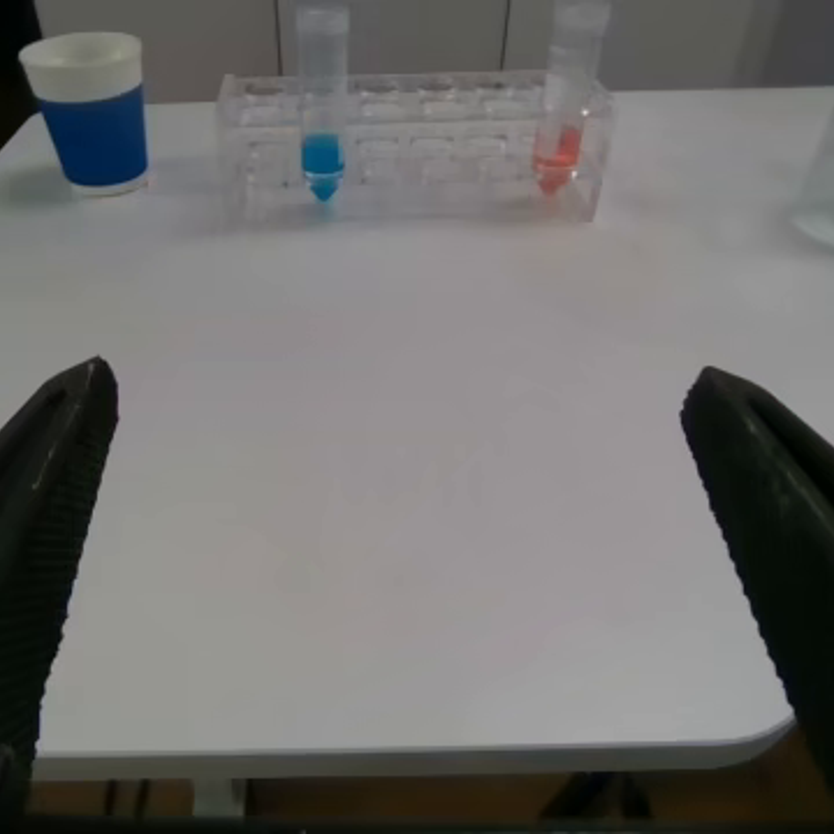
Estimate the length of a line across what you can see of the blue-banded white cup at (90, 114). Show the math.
Actual size: about 6.4 cm
Endpoints: (44, 117), (143, 111)
Apparent size = sqrt((143 - 44)^2 + (117 - 111)^2) = 99 px
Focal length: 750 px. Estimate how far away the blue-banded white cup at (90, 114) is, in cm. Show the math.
Distance from the camera = focal length * actual size / apparent size = 750 * 6.4 / 99 = 48.5 cm
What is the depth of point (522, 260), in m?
0.444
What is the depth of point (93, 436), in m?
0.108
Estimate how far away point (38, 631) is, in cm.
8.7
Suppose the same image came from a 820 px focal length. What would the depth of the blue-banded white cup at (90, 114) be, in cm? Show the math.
Distance from the camera = focal length * actual size / apparent size = 820 * 6.4 / 99 = 53.0 cm
